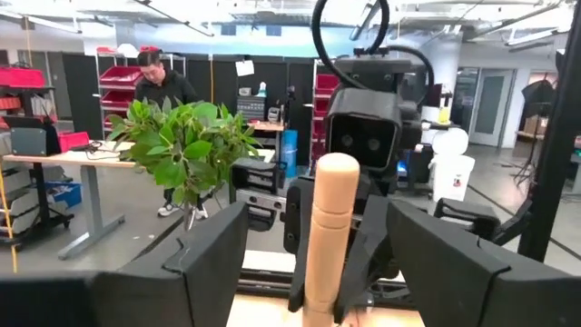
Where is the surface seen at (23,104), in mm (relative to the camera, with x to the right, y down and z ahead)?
(-1999, -454, 2155)

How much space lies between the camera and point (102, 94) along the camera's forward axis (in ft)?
15.203

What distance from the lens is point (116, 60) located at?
4.648 metres

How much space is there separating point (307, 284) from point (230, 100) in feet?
16.251

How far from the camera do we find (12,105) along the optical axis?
2.123 m

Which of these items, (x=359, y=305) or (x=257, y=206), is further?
(x=359, y=305)

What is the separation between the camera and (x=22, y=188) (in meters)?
2.261

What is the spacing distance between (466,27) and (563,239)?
376.6cm

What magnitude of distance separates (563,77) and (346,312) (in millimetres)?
615

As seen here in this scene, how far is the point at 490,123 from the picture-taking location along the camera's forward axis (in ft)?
17.236

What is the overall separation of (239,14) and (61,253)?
4.320 meters

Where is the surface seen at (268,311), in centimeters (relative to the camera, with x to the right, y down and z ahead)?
(-5.2, 30.3, 61.1)

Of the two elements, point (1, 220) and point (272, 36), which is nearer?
point (1, 220)

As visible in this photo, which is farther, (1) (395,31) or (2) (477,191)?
(1) (395,31)

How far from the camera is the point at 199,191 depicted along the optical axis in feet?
1.582

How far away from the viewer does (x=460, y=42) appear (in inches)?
198.35

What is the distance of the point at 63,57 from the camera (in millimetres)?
4606
